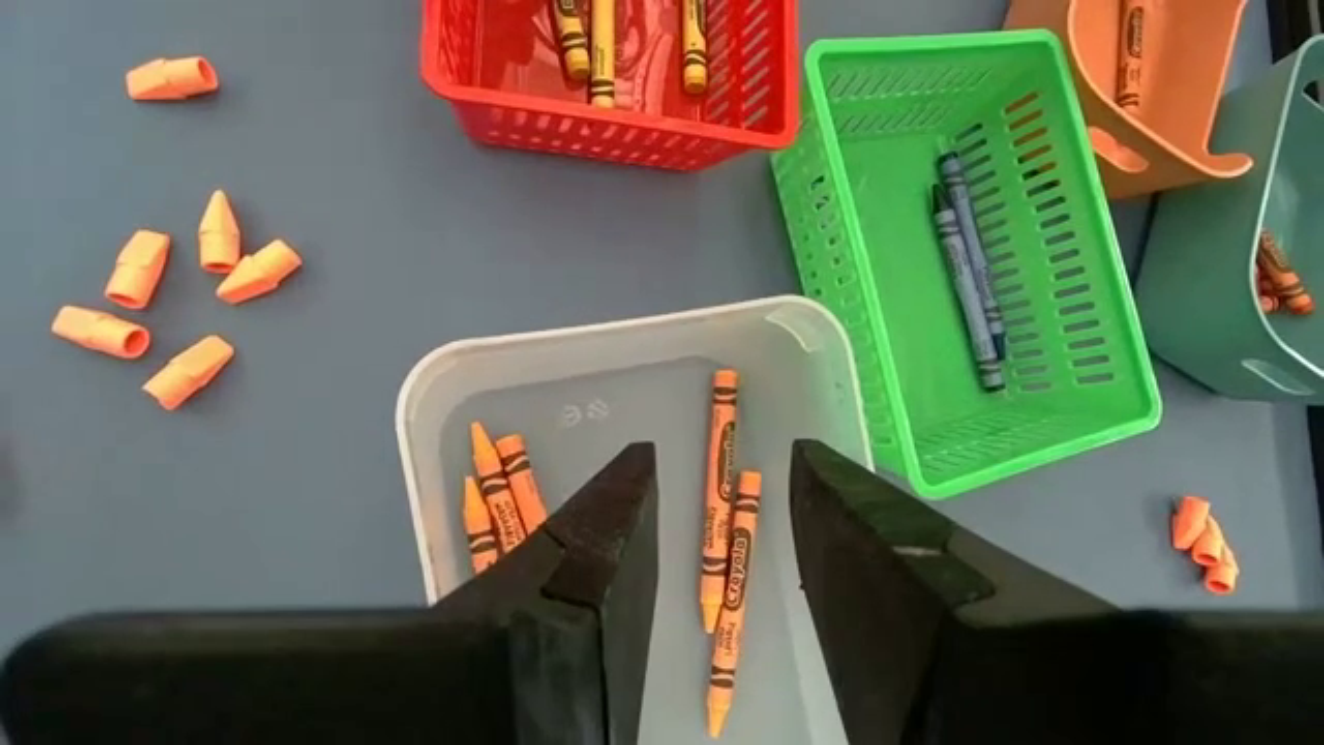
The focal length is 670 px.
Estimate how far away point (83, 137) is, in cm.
20.5
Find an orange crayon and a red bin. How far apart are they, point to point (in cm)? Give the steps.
Orange crayon: pixel (493, 487), depth ≈ 21.8 cm
Red bin: pixel (673, 131), depth ≈ 20.1 cm
Difference across the image ≈ 12.4 cm
Depth difference = 21.8 − 20.1 = 1.7 cm
Distance = √(difference across the image² + depth difference²) = √(12.4² + 1.7²) = 12.5 cm
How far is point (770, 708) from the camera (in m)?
0.242
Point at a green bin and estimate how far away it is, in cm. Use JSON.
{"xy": [917, 96], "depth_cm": 25.7}
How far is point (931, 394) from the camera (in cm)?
27.7
